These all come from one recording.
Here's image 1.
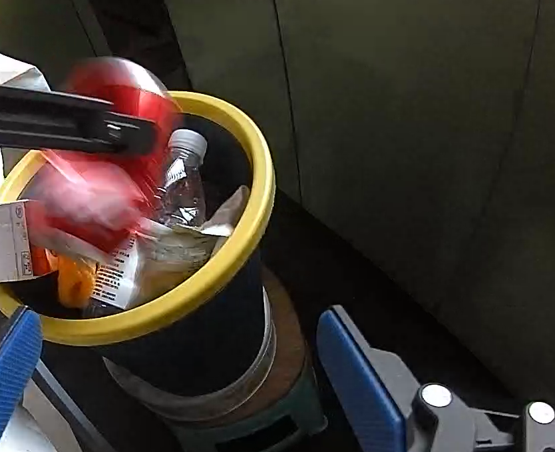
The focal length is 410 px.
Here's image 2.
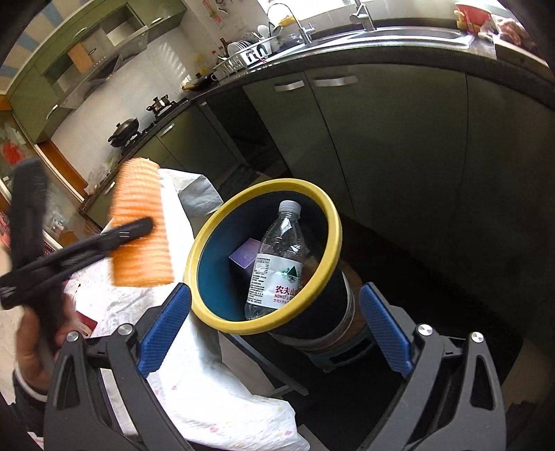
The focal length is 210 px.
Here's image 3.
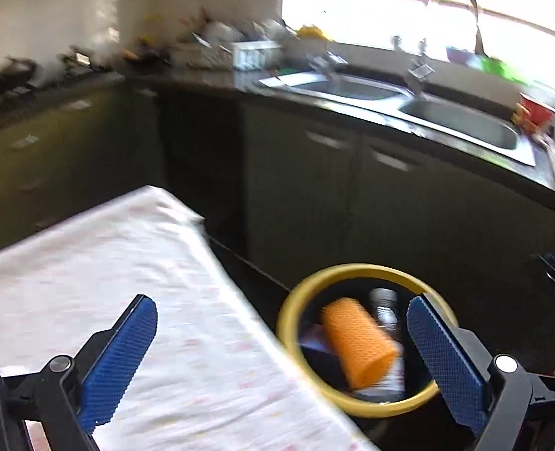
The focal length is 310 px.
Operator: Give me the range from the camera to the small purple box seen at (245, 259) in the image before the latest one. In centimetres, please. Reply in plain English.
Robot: The camera sees the small purple box seen at (245, 259) in the image before the latest one at a depth of 33.1 centimetres.
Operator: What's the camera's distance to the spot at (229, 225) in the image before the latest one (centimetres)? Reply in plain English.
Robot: The camera sees the spot at (229, 225) in the image before the latest one at a depth of 35.8 centimetres.
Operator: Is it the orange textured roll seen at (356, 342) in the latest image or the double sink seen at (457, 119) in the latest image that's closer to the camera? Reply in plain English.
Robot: Looking at the orange textured roll seen at (356, 342) in the latest image and the double sink seen at (457, 119) in the latest image, the camera sits closer to the orange textured roll.
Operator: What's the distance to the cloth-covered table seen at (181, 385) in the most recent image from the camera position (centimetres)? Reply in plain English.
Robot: From where the picture was taken, the cloth-covered table seen at (181, 385) in the most recent image is about 25.5 centimetres away.
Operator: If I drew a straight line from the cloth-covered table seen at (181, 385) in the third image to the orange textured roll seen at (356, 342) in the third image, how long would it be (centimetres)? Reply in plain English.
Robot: The segment joining the cloth-covered table seen at (181, 385) in the third image and the orange textured roll seen at (356, 342) in the third image has a length of 20.5 centimetres.
